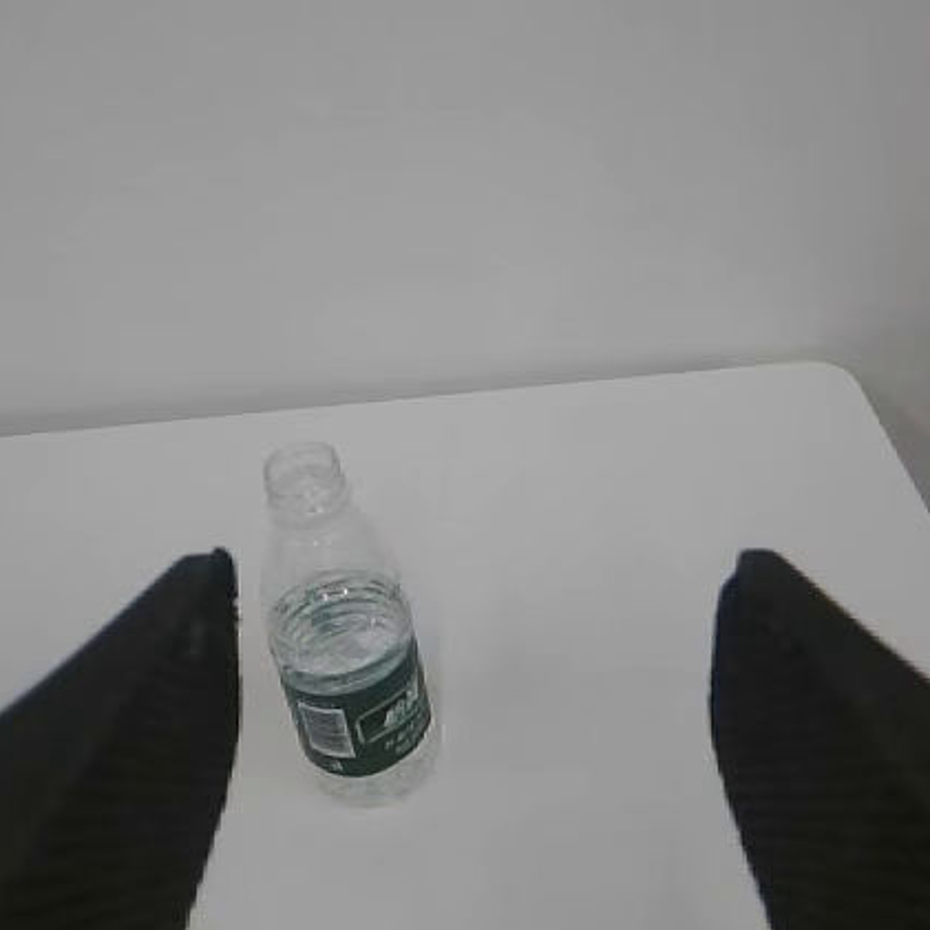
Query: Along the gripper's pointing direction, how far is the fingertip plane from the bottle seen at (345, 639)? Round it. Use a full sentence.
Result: To be level with the bottle seen at (345, 639), the gripper must still advance 10 inches.
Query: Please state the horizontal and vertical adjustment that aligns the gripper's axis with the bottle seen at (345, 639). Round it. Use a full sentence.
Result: Lining up the fingers on the bottle seen at (345, 639) means moving them 2 inches to the left and 8 inches down.
